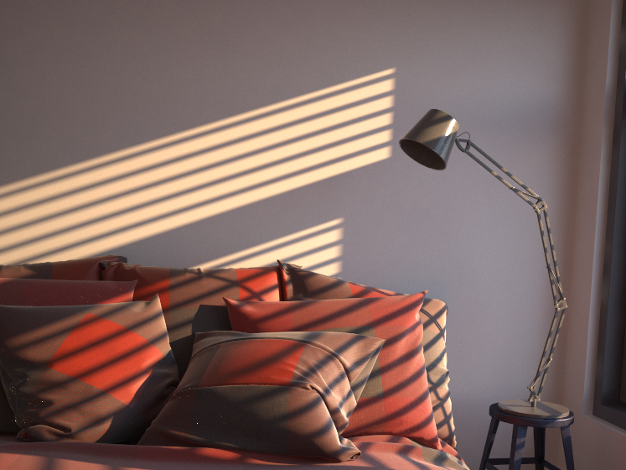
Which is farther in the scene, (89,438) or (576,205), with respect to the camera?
(576,205)

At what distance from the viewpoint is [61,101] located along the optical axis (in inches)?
119

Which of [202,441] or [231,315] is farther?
[231,315]

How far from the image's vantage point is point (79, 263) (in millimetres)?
2834

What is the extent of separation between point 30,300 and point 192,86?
3.62 ft

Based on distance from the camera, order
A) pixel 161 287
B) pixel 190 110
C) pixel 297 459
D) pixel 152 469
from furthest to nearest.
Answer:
pixel 190 110 > pixel 161 287 > pixel 297 459 > pixel 152 469

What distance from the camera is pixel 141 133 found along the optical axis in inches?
121

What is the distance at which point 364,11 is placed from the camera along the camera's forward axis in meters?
3.20

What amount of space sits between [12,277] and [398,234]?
154cm

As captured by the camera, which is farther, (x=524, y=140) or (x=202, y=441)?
(x=524, y=140)

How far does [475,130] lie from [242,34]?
106cm

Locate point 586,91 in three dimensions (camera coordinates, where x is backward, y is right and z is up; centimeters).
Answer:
(-332, 122, 64)

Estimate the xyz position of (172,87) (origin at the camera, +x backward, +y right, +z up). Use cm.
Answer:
(-308, -56, 58)

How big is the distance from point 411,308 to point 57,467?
1330mm

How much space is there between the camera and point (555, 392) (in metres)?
3.32

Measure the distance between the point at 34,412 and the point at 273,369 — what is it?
0.68 m

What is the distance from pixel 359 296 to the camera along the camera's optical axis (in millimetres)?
2869

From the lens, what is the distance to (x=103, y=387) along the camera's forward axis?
219 centimetres

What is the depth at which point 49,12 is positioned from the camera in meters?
3.02

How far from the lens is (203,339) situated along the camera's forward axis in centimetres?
256

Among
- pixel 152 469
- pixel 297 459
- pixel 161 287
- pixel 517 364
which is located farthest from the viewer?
pixel 517 364

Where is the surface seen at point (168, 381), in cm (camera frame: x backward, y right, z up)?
(-234, -46, -46)

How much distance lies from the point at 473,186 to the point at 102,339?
1739 mm
